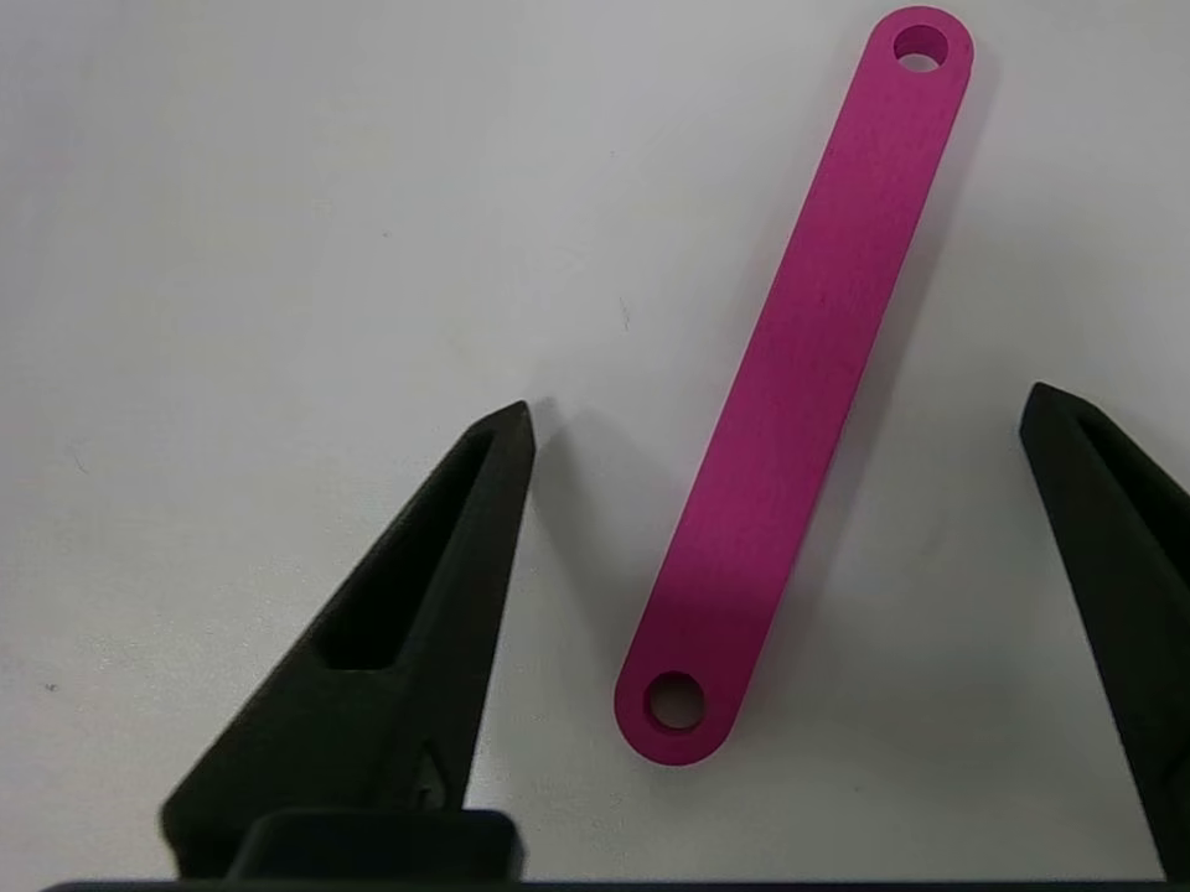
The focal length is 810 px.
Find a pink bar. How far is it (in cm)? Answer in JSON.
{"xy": [784, 416], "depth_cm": 12.4}
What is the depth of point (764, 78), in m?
0.15
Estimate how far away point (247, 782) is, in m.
0.07
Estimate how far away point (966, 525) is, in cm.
12.7
